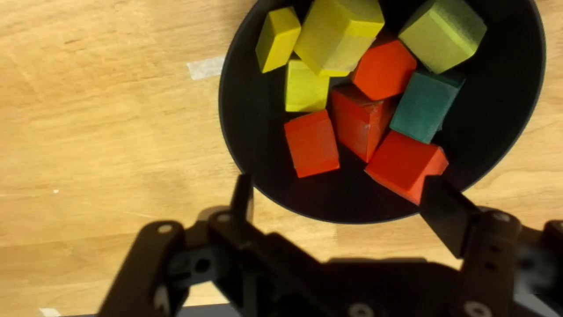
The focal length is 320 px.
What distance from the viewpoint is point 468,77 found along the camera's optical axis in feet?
0.675

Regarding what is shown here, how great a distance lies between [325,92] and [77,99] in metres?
0.190

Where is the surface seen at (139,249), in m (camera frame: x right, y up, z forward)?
(-0.043, -0.027, 0.096)

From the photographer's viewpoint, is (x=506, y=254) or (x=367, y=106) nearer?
(x=506, y=254)

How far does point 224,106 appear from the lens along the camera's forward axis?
0.590 feet

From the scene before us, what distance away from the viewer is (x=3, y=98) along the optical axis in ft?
0.820

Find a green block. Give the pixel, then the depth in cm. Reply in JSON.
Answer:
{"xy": [425, 108], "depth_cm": 20.0}

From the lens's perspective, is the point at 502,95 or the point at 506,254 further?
the point at 502,95

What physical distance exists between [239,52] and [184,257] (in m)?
0.109

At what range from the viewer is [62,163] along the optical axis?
0.287 metres

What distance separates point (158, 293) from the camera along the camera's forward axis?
0.268ft

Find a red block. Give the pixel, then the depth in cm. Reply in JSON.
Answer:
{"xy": [404, 163], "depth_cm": 21.3}

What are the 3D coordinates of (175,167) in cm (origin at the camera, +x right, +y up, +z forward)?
(-9.6, -0.6, 28.7)

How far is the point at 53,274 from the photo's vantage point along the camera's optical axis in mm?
391

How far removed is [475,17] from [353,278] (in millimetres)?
168

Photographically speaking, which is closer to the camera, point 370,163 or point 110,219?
point 370,163

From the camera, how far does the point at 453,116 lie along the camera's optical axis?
22.0 centimetres

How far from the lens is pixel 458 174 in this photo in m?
0.212

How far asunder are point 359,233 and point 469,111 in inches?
6.70
